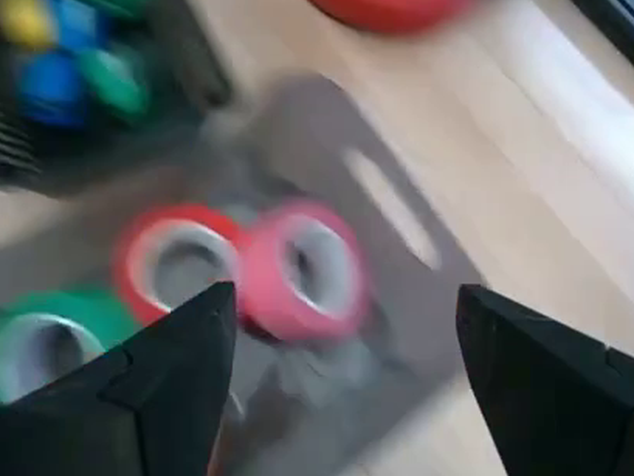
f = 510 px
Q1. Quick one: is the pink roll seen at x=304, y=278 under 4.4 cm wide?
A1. no

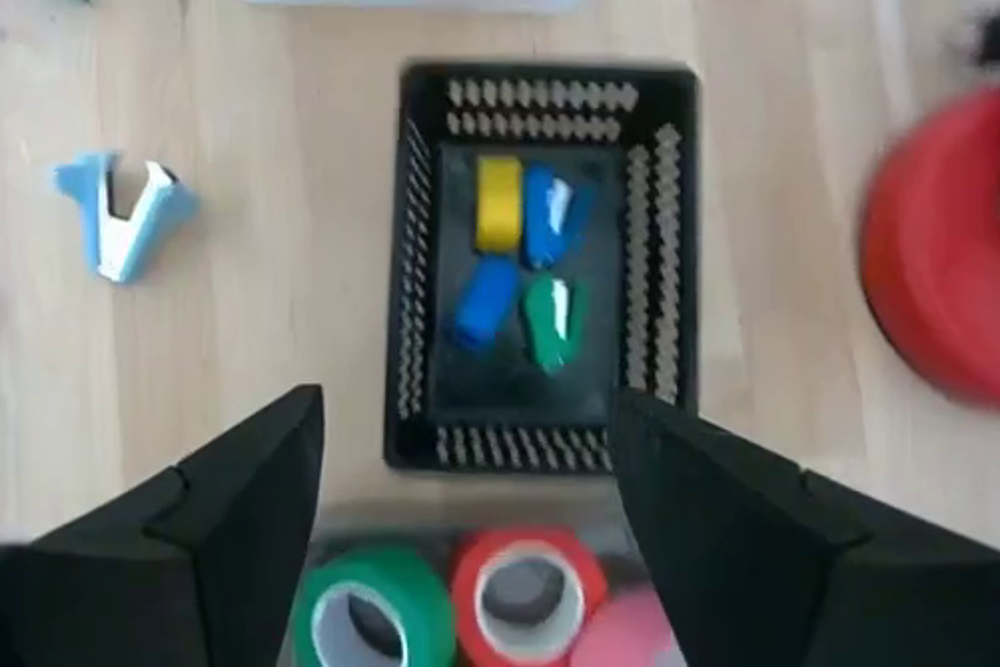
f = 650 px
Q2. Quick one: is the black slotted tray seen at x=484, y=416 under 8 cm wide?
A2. no

